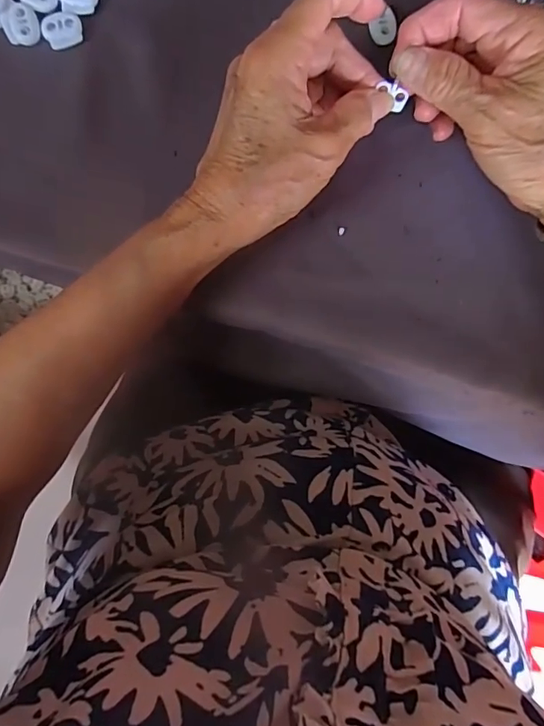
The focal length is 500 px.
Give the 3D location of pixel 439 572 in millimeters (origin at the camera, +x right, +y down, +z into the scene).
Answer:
(93, 116, 290)

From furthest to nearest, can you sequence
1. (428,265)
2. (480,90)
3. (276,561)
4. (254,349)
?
1. (254,349)
2. (428,265)
3. (276,561)
4. (480,90)

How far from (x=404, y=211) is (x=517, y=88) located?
0.282 feet

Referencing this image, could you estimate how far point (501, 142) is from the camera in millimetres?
228

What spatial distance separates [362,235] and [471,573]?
20.8 cm

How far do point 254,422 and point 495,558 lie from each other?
185 mm

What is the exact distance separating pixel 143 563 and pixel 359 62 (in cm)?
29.1

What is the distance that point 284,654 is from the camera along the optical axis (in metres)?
0.200

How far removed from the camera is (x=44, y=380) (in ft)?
0.791

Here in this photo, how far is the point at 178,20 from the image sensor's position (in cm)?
27.1

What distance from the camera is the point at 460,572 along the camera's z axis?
0.299m

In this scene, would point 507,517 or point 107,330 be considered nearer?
point 107,330

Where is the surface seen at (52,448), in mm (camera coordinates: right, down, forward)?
(-117, 45, 267)

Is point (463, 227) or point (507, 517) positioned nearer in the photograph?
point (463, 227)

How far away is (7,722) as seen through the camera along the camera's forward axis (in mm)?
194

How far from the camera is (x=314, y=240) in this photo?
0.285 m

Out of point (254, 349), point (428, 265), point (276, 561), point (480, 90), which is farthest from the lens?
point (254, 349)

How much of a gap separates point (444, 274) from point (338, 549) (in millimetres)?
167

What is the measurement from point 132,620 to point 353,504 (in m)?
0.131

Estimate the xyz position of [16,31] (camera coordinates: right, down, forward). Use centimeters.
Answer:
(-14.5, -18.8, 26.7)

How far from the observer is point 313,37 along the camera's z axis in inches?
8.58

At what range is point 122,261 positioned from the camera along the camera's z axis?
9.33 inches
